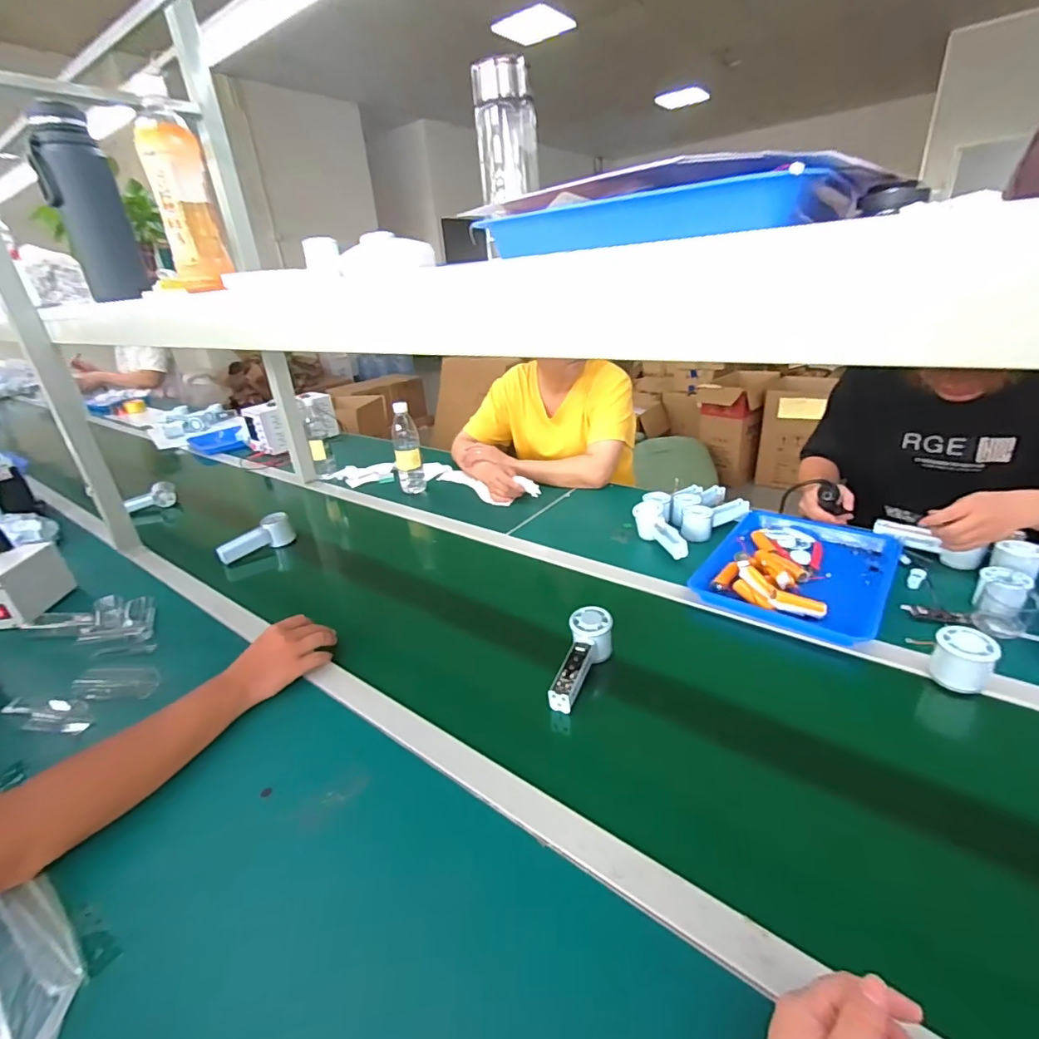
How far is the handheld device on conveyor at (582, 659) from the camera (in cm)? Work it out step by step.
Endpoints: (598, 606), (566, 714)
Actual size ≈ 15.0 cm
Size in pixels = √((598 − 566)² + (714 − 606)²) = 113 px
Focal length ≈ 510 px
Distance from the camera = focal length × actual size / size in pixels = 510 × 15.0 / 113 = 67.7 cm
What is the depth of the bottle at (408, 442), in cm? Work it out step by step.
Endpoints: (399, 401), (413, 494)
Actual size ≈ 23.6 cm
Size in pixels = √((413 − 399)² + (494 − 401)²) = 94 px
Distance from the camera = focal length × actual size / size in pixels = 510 × 23.6 / 94 = 128.0 cm
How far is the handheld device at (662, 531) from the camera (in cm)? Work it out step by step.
Endpoints: (637, 503), (678, 560)
Actual size ≈ 13.1 cm
Size in pixels = √((678 − 637)² + (560 − 503)²) = 70 px
Distance from the camera = focal length × actual size / size in pixels = 510 × 13.1 / 70 = 95.4 cm
